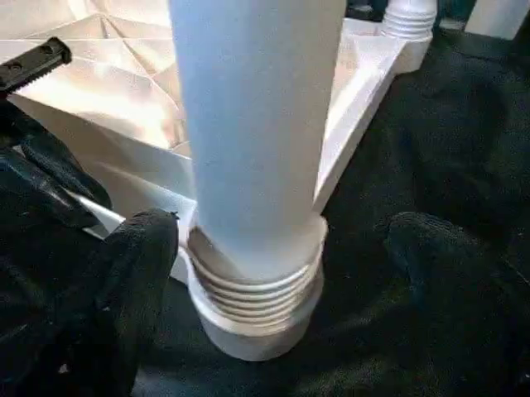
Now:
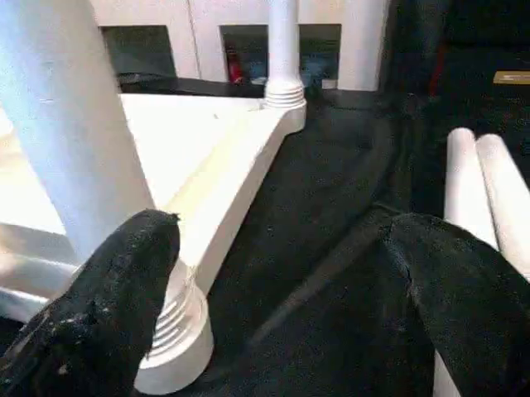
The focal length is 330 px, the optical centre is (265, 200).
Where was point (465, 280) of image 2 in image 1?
on the gripper
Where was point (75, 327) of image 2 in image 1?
on the gripper
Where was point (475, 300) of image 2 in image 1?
on the gripper
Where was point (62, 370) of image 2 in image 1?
on the gripper
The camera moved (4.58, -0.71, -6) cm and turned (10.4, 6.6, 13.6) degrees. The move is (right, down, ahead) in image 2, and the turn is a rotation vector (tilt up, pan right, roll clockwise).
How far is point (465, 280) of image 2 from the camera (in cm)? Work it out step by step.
Match in image 1: it moves with the camera, so can't triangulate
Depth by eye ≈ 7.1 cm
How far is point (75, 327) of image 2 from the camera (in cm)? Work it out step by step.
Match in image 1: it moves with the camera, so can't triangulate
Depth by eye ≈ 5.7 cm
